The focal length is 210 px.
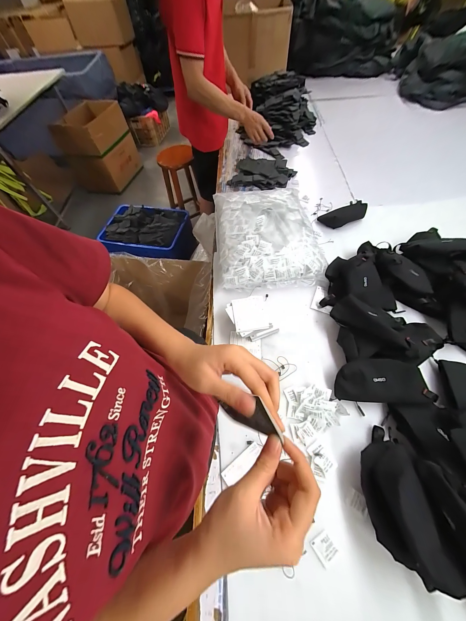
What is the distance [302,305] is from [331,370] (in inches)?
8.30

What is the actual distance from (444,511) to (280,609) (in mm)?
342

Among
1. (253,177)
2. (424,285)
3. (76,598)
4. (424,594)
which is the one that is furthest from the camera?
(253,177)

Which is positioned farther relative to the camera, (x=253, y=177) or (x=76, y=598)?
(x=253, y=177)

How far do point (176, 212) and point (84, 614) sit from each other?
1.788 metres

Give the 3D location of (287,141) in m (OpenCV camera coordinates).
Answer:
(0.318, -0.993, 1.233)

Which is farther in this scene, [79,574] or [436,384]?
[436,384]

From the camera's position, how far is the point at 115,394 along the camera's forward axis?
0.594 feet

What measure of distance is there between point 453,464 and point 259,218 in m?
0.797

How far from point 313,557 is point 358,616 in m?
0.092

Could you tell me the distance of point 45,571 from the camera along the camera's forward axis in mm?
126

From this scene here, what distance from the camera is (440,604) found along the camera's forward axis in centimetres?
36.5

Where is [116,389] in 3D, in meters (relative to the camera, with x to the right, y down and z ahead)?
(-0.101, 0.068, 0.182)

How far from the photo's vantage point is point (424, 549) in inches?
13.34

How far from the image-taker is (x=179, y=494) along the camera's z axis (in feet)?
0.850

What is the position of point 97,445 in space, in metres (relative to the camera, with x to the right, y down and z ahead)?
(-0.105, 0.105, 0.163)

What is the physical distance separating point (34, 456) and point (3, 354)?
0.228 feet

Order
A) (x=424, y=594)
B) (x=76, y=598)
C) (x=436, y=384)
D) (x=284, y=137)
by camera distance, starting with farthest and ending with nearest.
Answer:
1. (x=284, y=137)
2. (x=436, y=384)
3. (x=424, y=594)
4. (x=76, y=598)

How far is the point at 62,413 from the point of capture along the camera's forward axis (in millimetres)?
152

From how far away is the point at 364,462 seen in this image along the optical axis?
1.455ft

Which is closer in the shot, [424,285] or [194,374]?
[194,374]

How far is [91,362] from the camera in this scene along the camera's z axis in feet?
0.565

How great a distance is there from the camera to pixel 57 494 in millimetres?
139
